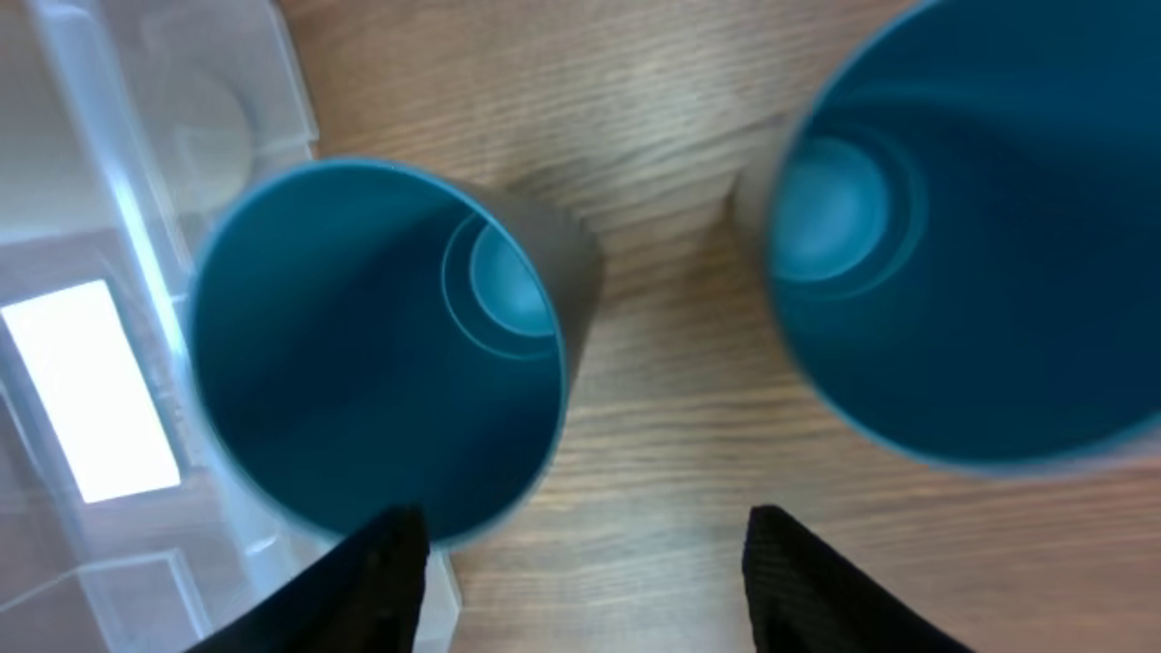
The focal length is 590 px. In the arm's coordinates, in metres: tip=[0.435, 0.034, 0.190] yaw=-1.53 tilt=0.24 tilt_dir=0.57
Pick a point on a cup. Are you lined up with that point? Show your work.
Cup: pixel (396, 287)
Spot straight below the gripper: (628, 309)
Error right in the image: about -0.085 m
Error up in the image: about 0.019 m
Image right, in the arm's axes = (cos(yaw), sin(yaw)) = (cos(-1.53), sin(-1.53)) = (0.041, -0.999)
Image up, in the arm's axes = (-sin(yaw), cos(yaw)) = (0.999, 0.041)
Move = error right * image right + error up * image up = -0.085 * (0.041, -0.999) + 0.019 * (0.999, 0.041) = (0.015, 0.086) m
Target = tip + move = (0.435, 0.034) + (0.015, 0.086) = (0.450, 0.120) m
Distance to move = sqrt(0.015^2 + 0.086^2) = 0.087 m
Lined up (within 0.02 m)? 0.087 >= 0.02, so no
